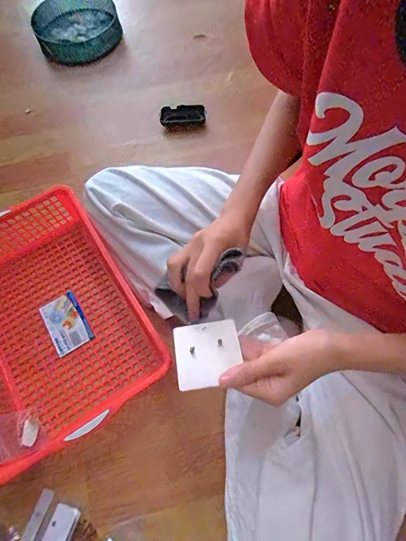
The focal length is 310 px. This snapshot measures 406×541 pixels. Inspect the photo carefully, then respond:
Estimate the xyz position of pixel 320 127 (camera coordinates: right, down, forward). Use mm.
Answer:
(107, -130, 278)

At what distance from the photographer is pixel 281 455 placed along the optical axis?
355 millimetres

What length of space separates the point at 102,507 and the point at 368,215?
55.3 centimetres

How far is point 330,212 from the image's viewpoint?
0.327 meters

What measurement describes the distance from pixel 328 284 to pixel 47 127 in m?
0.735

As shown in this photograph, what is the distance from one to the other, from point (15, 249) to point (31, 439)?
35.0cm

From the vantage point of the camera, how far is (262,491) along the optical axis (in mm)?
340

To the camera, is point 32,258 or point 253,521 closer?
point 253,521

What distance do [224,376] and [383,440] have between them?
0.229 metres

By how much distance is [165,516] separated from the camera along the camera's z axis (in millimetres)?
466

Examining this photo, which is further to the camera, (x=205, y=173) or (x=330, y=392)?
(x=205, y=173)

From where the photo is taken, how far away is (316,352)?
30.7 centimetres

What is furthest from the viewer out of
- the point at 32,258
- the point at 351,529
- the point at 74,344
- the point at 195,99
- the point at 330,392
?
the point at 195,99

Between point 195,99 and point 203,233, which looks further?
point 195,99

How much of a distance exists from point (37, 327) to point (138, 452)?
29.4 centimetres

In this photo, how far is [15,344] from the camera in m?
0.571

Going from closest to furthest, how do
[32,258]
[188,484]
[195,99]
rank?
1. [188,484]
2. [32,258]
3. [195,99]

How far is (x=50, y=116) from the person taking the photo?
0.756 metres

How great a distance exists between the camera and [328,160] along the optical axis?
0.289 metres

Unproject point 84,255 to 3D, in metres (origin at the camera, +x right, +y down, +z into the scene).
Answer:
(-0.246, -0.031, 0.635)

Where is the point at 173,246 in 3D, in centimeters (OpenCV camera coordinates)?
(-5.0, -4.0, 51.6)

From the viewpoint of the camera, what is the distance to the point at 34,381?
54.0 cm

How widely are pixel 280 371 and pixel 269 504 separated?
0.156 meters
